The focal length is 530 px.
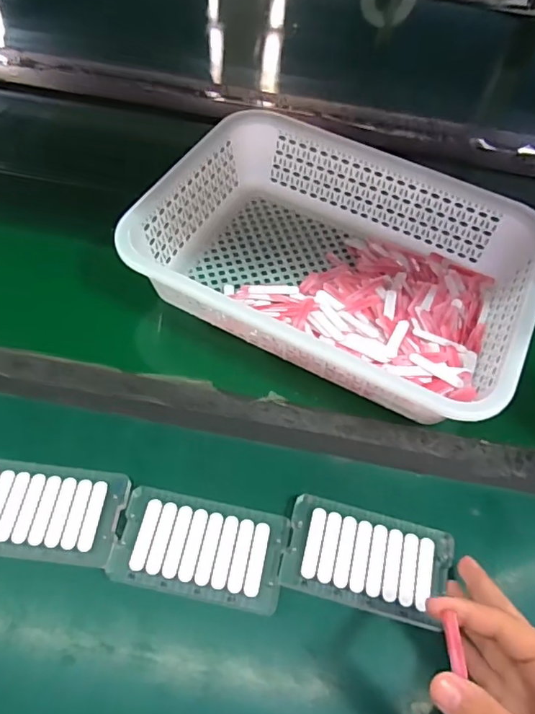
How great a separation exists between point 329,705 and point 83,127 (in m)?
0.715

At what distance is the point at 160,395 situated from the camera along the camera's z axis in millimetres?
464

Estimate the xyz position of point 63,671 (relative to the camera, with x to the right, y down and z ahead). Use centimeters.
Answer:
(-13.5, 20.7, 35.1)

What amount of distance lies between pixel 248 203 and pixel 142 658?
469 millimetres

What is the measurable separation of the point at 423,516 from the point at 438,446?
0.208ft

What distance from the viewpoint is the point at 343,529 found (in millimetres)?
405

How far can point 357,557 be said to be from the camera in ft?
1.295

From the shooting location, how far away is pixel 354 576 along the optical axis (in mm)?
387

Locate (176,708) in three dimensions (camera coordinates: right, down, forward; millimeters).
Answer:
(-58, 224, 340)

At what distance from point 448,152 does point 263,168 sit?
0.271 metres

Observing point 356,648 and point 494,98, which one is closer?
point 356,648

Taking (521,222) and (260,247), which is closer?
(521,222)

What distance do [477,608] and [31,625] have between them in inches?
11.54

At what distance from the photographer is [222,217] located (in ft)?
1.970

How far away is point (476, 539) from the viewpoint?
42.1cm

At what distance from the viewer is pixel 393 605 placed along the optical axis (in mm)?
379

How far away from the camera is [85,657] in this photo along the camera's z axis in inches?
14.02

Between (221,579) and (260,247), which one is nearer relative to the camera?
(221,579)

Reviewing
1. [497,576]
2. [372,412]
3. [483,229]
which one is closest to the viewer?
[497,576]

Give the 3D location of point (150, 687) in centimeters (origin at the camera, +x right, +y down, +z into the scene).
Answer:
(-7.6, 21.3, 34.4)

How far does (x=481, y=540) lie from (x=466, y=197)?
0.332m

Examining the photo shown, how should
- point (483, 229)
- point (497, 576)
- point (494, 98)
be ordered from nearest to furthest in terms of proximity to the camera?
point (497, 576), point (483, 229), point (494, 98)

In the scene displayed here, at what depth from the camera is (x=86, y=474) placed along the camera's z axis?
413 millimetres
